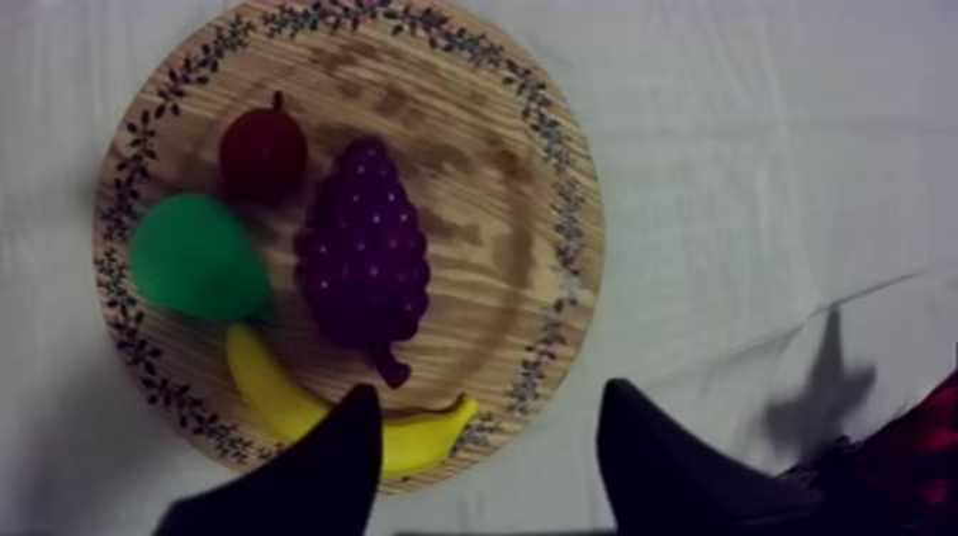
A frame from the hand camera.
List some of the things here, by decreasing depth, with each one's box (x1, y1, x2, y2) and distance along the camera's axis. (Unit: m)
- round wooden plate: [94, 0, 603, 492], 0.346 m
- yellow banana: [227, 324, 479, 479], 0.308 m
- purple grape bunch: [297, 137, 431, 389], 0.280 m
- dark red object: [220, 91, 308, 202], 0.270 m
- green toy pear: [130, 194, 269, 321], 0.248 m

